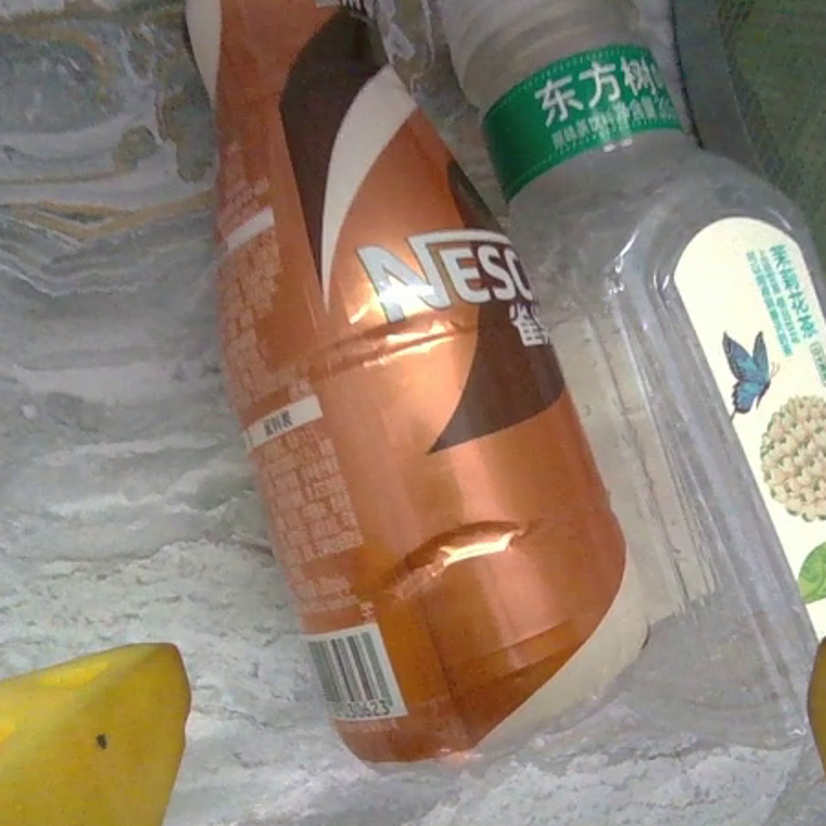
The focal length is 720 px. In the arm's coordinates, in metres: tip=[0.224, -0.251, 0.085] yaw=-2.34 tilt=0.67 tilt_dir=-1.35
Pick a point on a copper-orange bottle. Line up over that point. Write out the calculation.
Copper-orange bottle: at (449, 546)
Where the gripper would land: (481, 673)
Offset right in the picture: about -0.004 m
Offset up in the picture: about 0.017 m
Picture right, in the arm's axes = (cos(yaw), sin(yaw)) = (cos(-2.34), sin(-2.34)) = (-0.696, -0.718)
Picture up, in the arm's axes = (-sin(yaw), cos(yaw)) = (0.718, -0.696)
Move = offset right * picture right + offset up * picture up = -0.004 * (-0.696, -0.718) + 0.017 * (0.718, -0.696) = (0.015, -0.009) m
Target = tip + move = (0.224, -0.251) + (0.015, -0.009) = (0.239, -0.260) m
Length of the move = sqrt(0.015^2 + (-0.009)^2) = 0.017 m
Lined up before moving (within 0.02 m)? 0.017 < 0.02, so yes
